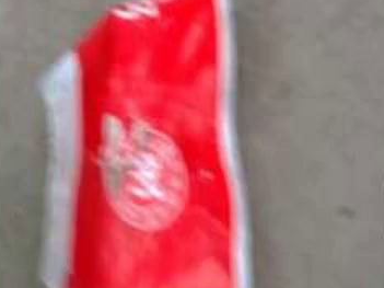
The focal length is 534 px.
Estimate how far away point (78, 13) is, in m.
0.312
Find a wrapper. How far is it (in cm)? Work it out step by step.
Pixel: (155, 190)
Opposite edges: (46, 196), (244, 189)
Apparent size = √((244 − 46)² + (196 − 189)²) = 198 px
Actual size ≈ 9.4 cm
Depth = focal length × actual size / apparent size = 534 × 9.4 / 198 = 25.4 cm
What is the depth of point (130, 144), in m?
0.254
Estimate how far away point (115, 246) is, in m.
0.247
